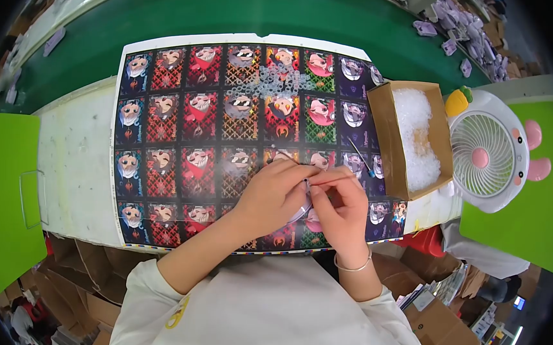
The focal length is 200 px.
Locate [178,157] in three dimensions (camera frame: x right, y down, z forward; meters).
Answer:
(-0.157, -0.026, 0.290)

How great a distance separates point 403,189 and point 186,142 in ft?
1.206

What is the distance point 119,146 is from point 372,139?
45.9 centimetres

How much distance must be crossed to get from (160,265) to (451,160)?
0.585 metres

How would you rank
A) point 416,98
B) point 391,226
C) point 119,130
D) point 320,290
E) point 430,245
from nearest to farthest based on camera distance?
1. point 320,290
2. point 119,130
3. point 416,98
4. point 391,226
5. point 430,245

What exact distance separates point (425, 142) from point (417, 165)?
0.080 metres

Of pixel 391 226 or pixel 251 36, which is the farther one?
pixel 391 226

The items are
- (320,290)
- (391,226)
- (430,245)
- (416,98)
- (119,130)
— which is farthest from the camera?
(430,245)

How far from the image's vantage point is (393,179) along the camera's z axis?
0.314 m

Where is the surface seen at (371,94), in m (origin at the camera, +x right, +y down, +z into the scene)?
(0.175, -0.145, 0.314)

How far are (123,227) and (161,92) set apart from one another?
257 millimetres

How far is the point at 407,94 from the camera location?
293 mm

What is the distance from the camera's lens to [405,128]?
321mm

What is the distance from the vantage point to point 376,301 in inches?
10.58

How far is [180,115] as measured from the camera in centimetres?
28.5

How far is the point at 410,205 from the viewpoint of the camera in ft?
1.166

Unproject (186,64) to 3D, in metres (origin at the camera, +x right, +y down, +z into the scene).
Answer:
(-0.152, -0.189, 0.277)

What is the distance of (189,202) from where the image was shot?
0.296 metres

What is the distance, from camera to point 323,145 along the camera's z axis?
12.69 inches

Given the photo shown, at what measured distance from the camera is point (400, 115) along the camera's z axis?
29.8 cm

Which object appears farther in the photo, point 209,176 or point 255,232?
point 209,176

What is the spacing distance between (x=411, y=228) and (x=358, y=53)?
1.272 ft
